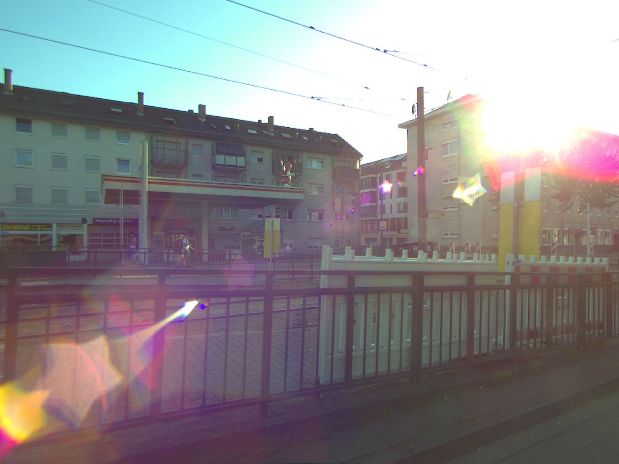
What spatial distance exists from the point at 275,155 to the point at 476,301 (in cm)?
4029

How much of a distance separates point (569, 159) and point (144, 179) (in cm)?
2746

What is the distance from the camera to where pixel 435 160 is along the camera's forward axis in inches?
1613

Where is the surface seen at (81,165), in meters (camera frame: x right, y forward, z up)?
(-19.92, 33.10, 5.59)

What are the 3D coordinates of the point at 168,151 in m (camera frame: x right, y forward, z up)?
(-13.62, 36.79, 7.49)

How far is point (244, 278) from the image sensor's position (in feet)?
40.3

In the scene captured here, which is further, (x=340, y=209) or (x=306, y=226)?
(x=306, y=226)

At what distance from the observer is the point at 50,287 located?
29.7ft

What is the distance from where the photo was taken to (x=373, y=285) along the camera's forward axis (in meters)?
3.03

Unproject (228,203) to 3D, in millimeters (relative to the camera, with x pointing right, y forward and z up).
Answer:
(-7784, 36644, 2606)

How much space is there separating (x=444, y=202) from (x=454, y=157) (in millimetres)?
4522

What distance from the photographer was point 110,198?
31.7m

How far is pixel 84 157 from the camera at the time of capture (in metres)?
33.3

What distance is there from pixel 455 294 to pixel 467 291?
116 millimetres

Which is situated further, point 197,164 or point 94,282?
point 197,164

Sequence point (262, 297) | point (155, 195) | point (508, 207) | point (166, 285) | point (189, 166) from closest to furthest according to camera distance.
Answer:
1. point (508, 207)
2. point (262, 297)
3. point (166, 285)
4. point (155, 195)
5. point (189, 166)

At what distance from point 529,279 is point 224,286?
842cm

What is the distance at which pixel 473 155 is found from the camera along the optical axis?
1460 inches

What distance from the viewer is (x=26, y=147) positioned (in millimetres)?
31298

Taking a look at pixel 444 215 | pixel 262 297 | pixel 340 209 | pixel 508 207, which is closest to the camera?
pixel 508 207

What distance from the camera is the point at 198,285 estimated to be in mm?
10855

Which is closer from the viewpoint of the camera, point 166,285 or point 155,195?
point 166,285

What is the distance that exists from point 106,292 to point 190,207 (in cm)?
2714
